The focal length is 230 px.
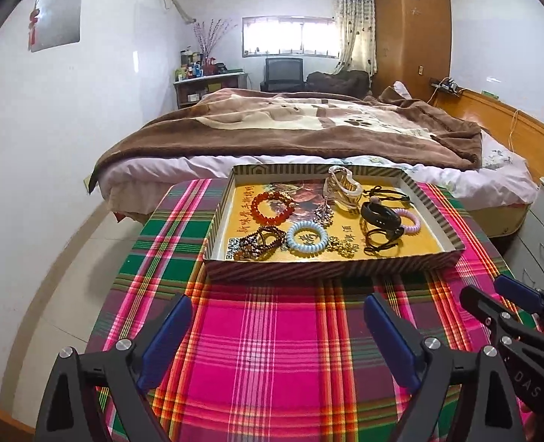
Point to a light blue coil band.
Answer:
(307, 237)

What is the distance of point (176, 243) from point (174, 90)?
244.6 cm

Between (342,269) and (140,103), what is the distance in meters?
2.051

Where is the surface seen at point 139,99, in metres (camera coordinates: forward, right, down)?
(1.505, -1.112, -1.027)

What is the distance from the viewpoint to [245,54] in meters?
2.202

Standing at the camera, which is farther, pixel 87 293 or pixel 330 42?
pixel 330 42

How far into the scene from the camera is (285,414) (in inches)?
5.32

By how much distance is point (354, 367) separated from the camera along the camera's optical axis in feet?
0.537

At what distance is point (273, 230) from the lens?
30.0 cm

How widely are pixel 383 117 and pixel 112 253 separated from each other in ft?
5.635

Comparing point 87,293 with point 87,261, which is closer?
point 87,293

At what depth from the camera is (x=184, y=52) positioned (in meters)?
2.015

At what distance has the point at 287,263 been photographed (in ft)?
0.729

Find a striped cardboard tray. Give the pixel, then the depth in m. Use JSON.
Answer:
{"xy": [320, 268], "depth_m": 0.228}

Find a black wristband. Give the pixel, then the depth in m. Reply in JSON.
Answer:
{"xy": [380, 217], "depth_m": 0.280}

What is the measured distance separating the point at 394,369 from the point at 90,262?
4.469ft

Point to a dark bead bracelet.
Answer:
(258,244)

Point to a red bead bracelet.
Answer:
(273,207)

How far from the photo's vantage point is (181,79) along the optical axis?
2.030 m

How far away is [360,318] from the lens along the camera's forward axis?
0.204m

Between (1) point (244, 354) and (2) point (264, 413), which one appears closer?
(2) point (264, 413)

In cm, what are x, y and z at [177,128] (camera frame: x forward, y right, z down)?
(74.5, -34.5, -34.0)

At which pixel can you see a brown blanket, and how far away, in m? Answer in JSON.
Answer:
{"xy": [301, 128], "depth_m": 0.857}
